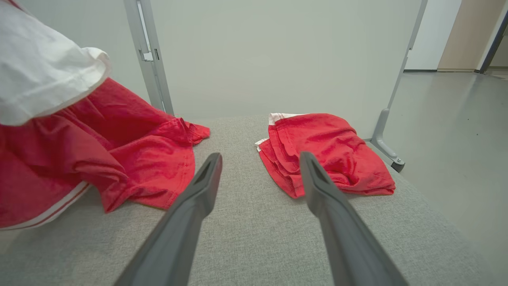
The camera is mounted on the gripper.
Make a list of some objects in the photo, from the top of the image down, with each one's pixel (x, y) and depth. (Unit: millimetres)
1. white partition panel: [438, 20], 2660 mm
2. white partition panel: [342, 58], 758 mm
3. folded red garment: [353, 167], 269 mm

